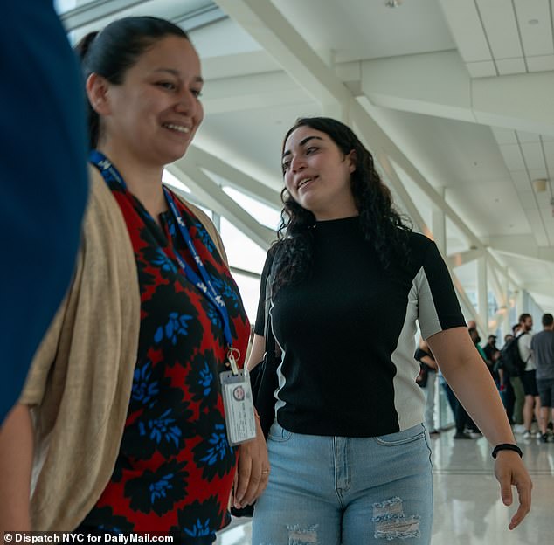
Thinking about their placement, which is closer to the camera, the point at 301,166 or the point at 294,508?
the point at 294,508

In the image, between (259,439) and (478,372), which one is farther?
(478,372)

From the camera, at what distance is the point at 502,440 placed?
2145 mm

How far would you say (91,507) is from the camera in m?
1.09

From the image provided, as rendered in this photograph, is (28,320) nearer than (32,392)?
Yes

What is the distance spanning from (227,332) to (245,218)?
10.8 metres

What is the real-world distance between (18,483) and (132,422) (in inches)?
8.7

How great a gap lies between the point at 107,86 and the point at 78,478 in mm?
698

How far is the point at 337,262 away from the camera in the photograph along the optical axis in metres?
2.29

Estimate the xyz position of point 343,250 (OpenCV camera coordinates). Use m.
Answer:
(0.20, -0.07, 2.31)

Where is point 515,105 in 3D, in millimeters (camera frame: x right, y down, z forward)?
(2888, -2029, 9188)

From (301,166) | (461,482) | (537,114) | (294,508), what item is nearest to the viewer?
(294,508)

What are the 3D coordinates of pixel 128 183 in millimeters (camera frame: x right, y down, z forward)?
(-267, -160, 1363)

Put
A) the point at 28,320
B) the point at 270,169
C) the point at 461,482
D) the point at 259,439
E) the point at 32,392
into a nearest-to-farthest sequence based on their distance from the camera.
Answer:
the point at 28,320
the point at 32,392
the point at 259,439
the point at 461,482
the point at 270,169

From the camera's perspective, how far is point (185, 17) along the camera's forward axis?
8.86 metres

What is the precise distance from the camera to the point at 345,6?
8352mm

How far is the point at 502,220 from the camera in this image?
21.8 metres

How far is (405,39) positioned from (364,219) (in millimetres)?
7478

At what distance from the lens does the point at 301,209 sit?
2518mm

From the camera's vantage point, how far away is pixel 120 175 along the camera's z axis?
1.34 metres

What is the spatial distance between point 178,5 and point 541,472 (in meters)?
6.53

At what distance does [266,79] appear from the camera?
10039 mm

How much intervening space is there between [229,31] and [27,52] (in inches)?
364
